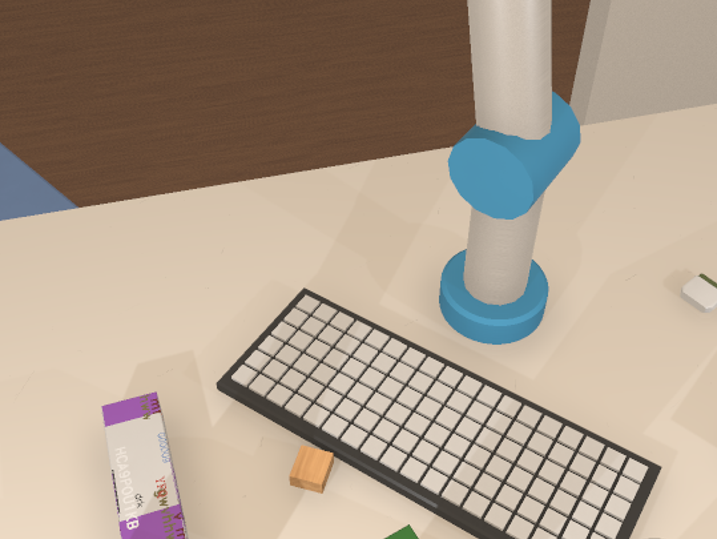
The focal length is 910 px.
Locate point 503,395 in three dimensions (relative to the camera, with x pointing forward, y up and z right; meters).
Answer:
(0.787, -0.109, 0.125)

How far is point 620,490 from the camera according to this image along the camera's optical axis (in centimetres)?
72.3

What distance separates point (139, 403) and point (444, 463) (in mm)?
253

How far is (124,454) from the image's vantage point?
727 millimetres

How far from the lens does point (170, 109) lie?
8.006 feet

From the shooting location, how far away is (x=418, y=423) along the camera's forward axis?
76.6 centimetres

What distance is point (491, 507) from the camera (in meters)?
0.715

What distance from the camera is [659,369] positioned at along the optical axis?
822 mm

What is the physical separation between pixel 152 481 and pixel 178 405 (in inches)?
3.95

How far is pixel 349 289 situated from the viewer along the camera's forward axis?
889 mm

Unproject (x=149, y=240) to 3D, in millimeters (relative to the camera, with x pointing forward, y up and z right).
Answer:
(934, 30, -211)

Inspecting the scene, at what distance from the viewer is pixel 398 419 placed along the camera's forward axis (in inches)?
30.27
